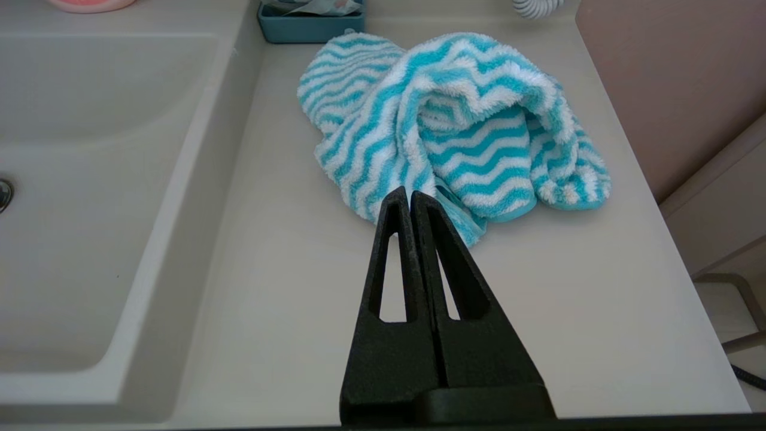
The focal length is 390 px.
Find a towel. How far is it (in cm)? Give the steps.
Position in the image: (455, 120)
Edges: (321, 166), (563, 93)
Size in pixels = √((563 − 321)² + (166 − 93)²) = 253 px
Real size ≈ 18.3 cm
Depth = focal length × real size / size in pixels = 390 × 18.3 / 253 = 28.2 cm
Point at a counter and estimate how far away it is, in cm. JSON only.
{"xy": [287, 299], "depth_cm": 28.4}
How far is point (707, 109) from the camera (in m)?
0.539
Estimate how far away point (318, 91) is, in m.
0.333
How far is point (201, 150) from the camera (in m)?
0.292
